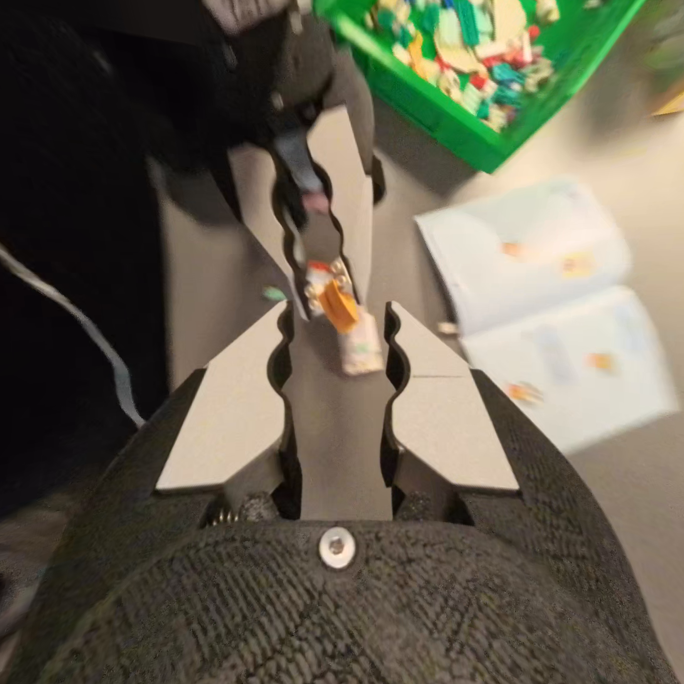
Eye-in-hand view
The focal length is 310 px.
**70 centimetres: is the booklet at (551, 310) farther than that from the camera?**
No.

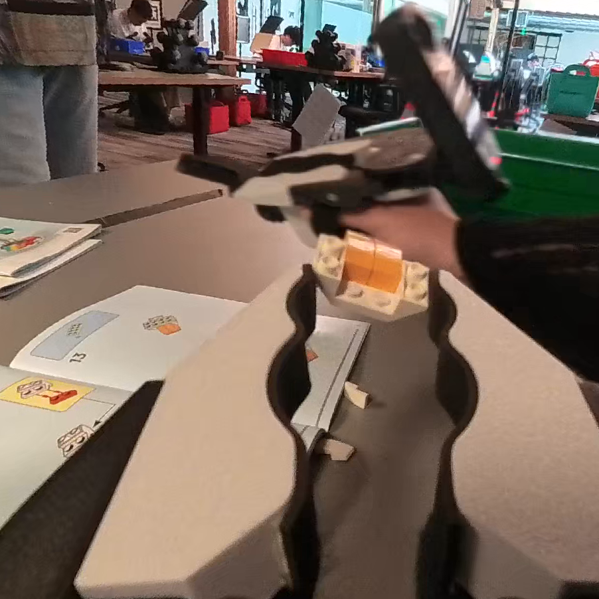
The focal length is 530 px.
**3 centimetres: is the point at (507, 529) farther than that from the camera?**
Yes.

